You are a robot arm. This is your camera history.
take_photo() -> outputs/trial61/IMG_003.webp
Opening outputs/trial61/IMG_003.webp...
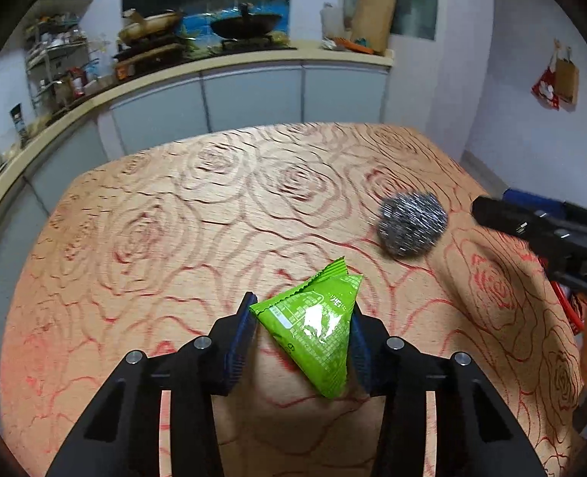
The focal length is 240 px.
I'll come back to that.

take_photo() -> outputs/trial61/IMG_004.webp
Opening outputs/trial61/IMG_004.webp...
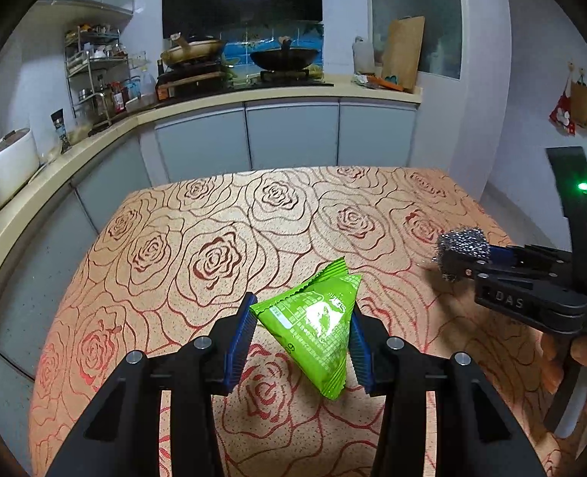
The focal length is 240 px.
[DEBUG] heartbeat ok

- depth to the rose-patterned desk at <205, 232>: 28.3cm.
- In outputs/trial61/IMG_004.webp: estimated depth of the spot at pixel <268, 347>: 17.2cm.
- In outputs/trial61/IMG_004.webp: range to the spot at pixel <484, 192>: 165.8cm.
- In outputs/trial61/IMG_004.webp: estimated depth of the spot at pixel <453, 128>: 67.4cm.
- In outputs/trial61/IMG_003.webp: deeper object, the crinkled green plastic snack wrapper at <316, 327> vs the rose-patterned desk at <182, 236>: The rose-patterned desk.
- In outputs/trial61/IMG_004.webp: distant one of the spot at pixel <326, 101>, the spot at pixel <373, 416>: The spot at pixel <326, 101>.
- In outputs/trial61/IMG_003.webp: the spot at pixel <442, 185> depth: 24.1cm.
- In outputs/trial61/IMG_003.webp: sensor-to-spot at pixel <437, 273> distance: 16.0cm.
